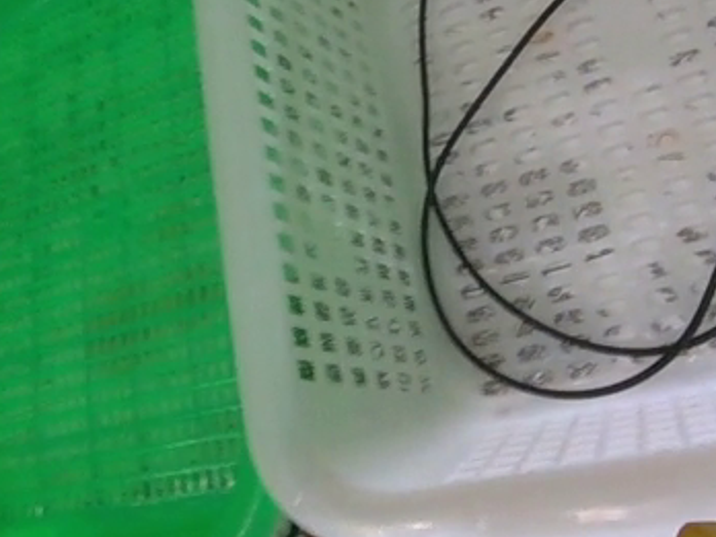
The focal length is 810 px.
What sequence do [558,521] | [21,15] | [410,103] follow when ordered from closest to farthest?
[558,521]
[410,103]
[21,15]

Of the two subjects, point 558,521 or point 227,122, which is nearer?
point 558,521

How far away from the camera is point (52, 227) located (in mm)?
412

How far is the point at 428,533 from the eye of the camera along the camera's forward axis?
203mm

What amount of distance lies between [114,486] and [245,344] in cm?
16.8

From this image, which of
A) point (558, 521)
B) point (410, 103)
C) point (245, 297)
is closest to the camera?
point (558, 521)

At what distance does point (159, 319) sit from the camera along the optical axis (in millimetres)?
372

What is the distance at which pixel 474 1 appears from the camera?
1.137 feet

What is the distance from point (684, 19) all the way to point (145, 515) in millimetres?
300

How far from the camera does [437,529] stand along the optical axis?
0.20 m

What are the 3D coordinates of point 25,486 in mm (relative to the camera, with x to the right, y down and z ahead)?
(-162, 107, 379)

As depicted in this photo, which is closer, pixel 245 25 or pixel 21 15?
pixel 245 25

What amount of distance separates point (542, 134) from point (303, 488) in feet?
0.57

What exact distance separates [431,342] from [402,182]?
0.221 feet

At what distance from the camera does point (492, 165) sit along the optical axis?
1.079 feet

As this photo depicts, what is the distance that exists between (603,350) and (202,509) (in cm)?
17.6

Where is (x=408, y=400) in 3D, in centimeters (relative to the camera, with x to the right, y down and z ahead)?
(1.7, 4.6, 28.5)

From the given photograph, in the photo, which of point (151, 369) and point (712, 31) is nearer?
point (712, 31)

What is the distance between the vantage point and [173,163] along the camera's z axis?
390mm

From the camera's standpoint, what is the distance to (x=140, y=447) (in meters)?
0.36

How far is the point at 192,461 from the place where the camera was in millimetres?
348

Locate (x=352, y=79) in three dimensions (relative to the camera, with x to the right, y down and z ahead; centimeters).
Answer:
(-0.3, -7.6, 32.4)

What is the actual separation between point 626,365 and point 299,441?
0.424 feet
